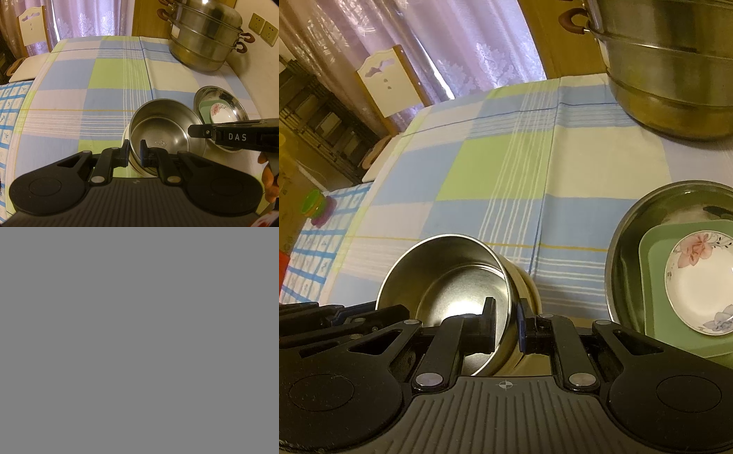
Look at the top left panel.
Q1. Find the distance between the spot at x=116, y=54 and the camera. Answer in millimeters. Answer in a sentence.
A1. The distance from the camera to the spot at x=116, y=54 is 446 mm.

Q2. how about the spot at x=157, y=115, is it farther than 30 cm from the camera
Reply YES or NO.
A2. NO

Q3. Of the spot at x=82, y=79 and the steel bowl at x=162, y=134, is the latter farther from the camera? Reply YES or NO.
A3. NO

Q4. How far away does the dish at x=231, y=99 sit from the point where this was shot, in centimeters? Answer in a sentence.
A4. In this image, the depth of the dish at x=231, y=99 is roughly 33.5 cm.

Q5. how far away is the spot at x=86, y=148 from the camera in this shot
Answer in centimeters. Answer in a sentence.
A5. In this image, the depth of the spot at x=86, y=148 is roughly 25.2 cm.

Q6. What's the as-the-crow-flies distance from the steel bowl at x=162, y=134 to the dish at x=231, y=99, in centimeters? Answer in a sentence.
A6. In the real scene, the steel bowl at x=162, y=134 and the dish at x=231, y=99 are separated by 30.5 cm, point to point.

